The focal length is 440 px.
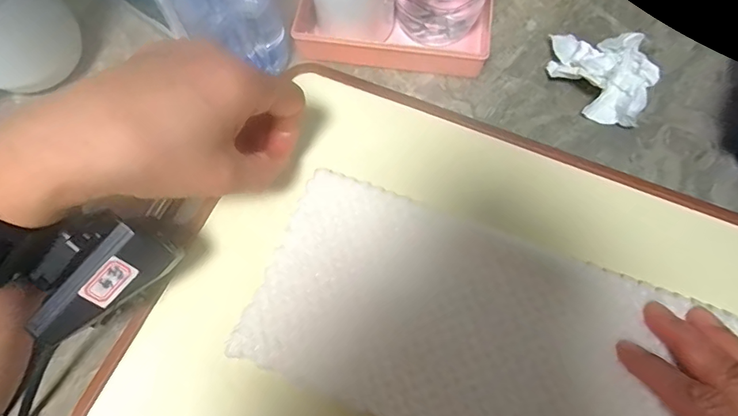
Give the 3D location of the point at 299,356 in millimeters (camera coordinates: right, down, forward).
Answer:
(-37, 78, 230)

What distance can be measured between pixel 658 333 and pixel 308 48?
28.0 cm

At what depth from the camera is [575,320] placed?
0.231 meters

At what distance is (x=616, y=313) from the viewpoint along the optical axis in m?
0.232

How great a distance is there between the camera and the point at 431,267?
9.53 inches

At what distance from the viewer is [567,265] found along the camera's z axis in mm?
241

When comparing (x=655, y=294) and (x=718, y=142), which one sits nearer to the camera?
(x=655, y=294)

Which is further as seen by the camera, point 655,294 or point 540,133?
point 540,133

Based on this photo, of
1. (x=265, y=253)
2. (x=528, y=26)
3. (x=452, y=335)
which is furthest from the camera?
(x=528, y=26)

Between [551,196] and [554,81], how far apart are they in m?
0.100

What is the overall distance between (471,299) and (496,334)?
21mm

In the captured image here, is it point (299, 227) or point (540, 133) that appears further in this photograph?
point (540, 133)

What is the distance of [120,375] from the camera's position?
234 millimetres

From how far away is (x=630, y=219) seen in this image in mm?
258

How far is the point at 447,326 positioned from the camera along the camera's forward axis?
23.0 centimetres

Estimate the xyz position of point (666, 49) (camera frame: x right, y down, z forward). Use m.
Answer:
(0.218, -0.116, 0.323)

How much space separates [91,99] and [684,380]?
0.905ft

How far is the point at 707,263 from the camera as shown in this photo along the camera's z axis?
0.246 meters

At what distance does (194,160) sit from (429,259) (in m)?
0.131

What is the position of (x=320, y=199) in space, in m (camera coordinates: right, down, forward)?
(-0.028, -0.005, 0.261)

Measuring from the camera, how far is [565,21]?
1.109 feet

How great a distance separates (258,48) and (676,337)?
306mm

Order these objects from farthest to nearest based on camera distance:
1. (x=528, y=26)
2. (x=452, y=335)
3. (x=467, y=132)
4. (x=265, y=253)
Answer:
1. (x=528, y=26)
2. (x=467, y=132)
3. (x=265, y=253)
4. (x=452, y=335)
